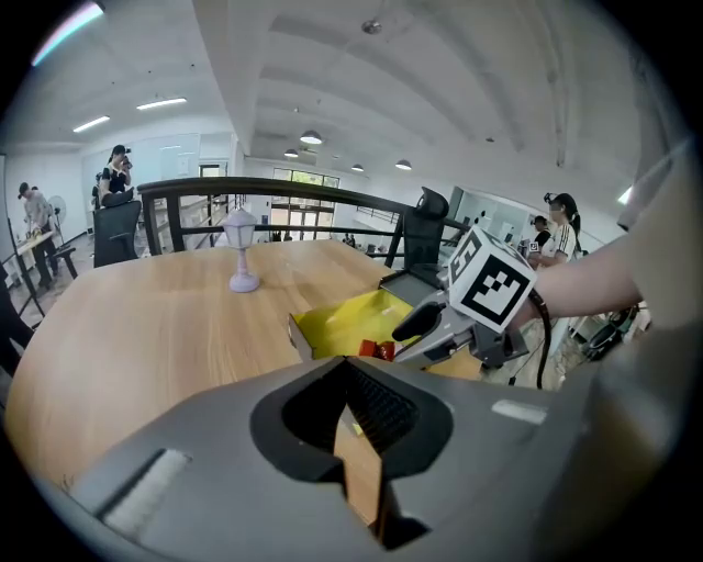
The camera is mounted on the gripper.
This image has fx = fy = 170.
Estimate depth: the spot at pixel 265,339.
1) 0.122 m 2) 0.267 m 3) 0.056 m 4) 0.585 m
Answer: 2) 0.267 m
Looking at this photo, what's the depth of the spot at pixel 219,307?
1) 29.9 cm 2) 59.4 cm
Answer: 1) 29.9 cm
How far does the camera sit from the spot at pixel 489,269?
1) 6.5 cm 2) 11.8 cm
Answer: 2) 11.8 cm
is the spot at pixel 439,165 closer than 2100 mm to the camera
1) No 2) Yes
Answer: 1) No
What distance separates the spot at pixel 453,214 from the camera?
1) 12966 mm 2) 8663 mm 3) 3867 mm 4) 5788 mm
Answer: 4) 5788 mm
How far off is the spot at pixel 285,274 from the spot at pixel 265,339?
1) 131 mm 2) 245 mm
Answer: 2) 245 mm
